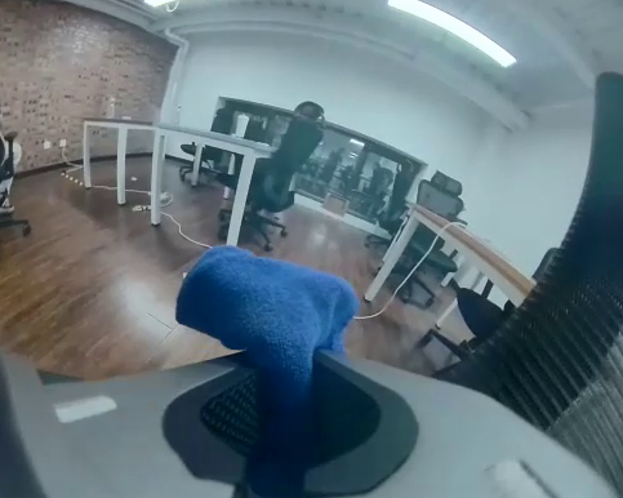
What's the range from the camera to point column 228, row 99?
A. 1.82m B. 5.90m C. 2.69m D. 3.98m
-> C.
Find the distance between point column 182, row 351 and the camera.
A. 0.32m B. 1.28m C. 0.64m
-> C.
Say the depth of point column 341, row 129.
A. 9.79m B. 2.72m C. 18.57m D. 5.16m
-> B.
